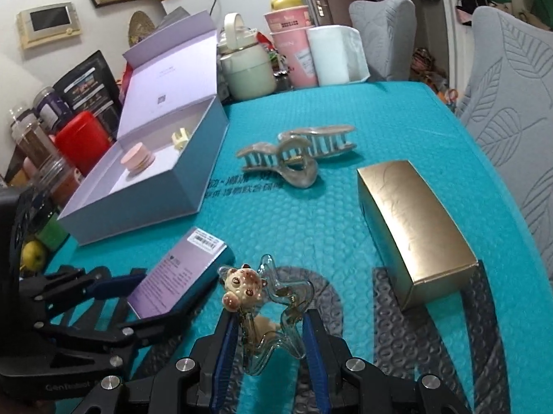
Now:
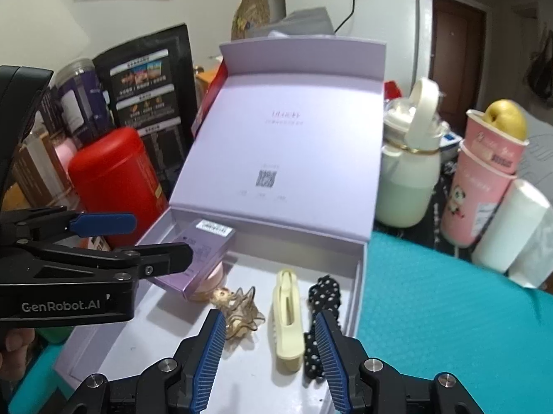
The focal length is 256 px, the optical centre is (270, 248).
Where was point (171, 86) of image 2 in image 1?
[102, 85]
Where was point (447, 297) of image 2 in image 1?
[289, 104]
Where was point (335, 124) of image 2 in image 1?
[191, 60]
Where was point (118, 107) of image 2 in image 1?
[74, 108]
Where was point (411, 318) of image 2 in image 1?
[262, 120]
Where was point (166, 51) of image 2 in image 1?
[93, 68]
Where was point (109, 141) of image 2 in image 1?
[75, 119]
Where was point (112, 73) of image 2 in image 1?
[65, 91]
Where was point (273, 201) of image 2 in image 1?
[166, 105]
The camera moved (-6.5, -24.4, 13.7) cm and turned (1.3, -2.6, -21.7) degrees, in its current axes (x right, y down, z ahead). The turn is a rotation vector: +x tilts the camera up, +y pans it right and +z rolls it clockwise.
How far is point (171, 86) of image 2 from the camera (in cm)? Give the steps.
Match in image 1: (102, 85)
Lens distortion: too large to triangulate
Depth by eye ≈ 26.7 cm
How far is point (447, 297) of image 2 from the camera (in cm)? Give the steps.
Match in image 1: (289, 104)
Lens distortion: too large to triangulate
Depth by eye ≈ 22.5 cm
